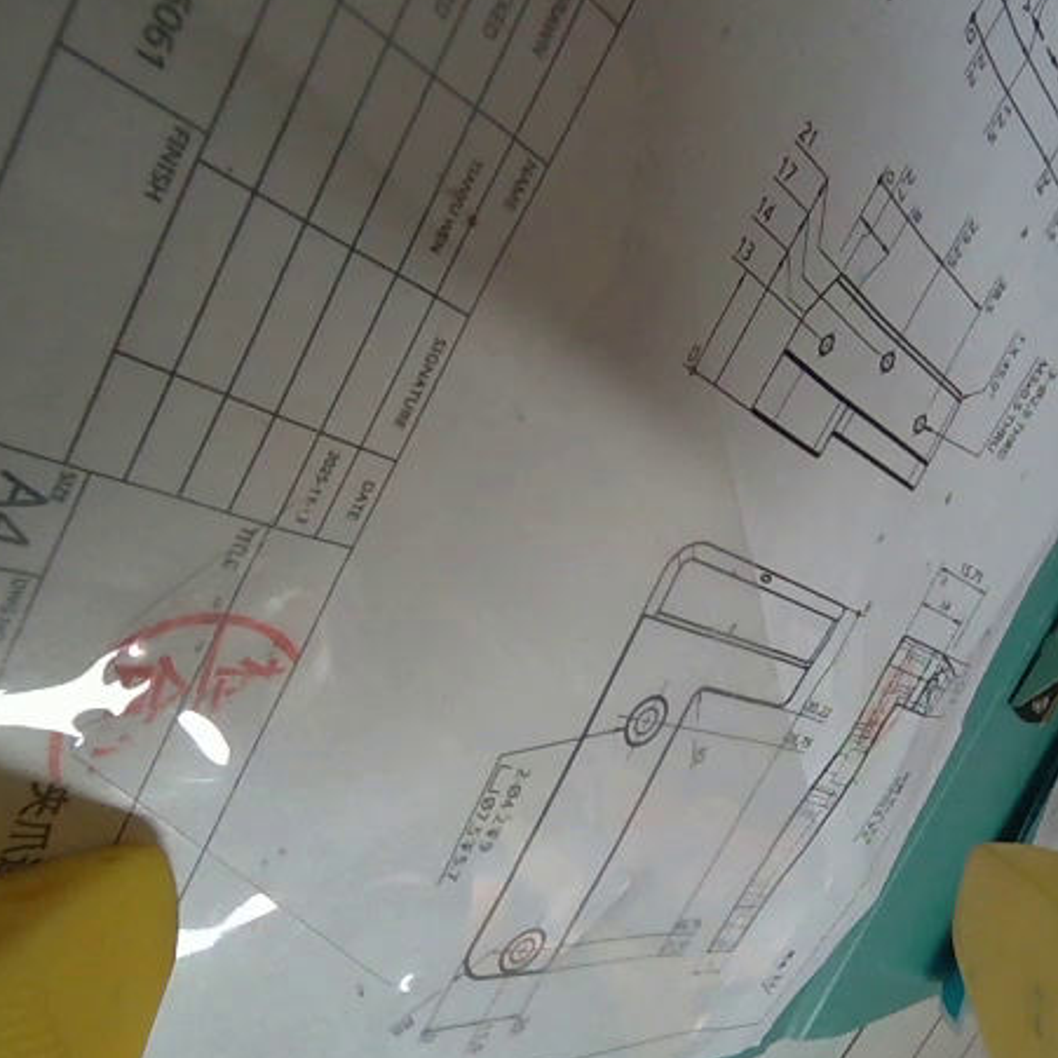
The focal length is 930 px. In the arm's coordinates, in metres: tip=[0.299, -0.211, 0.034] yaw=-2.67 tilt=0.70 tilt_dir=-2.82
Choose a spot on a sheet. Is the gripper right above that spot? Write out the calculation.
Sheet: at (453, 460)
Going straight down, the gripper lands at: (440, 767)
Offset right in the image ≈ 0.005 m
Offset up in the image ≈ 0.038 m
Image right, in the arm's axes = (cos(yaw), sin(yaw)) = (cos(-2.67), sin(-2.67)) = (-0.891, -0.454)
Image up, in the arm's axes = (-sin(yaw), cos(yaw)) = (0.454, -0.891)
Move = offset right * image right + offset up * image up = 0.005 * (-0.891, -0.454) + 0.038 * (0.454, -0.891) = (0.013, -0.036) m
Goal = tip + move = (0.299, -0.211) + (0.013, -0.036) = (0.312, -0.247) m
Length of the move = sqrt(0.013^2 + (-0.036)^2) = 0.038 m
Lined up (within 0.02 m)? 0.038 >= 0.02, so no
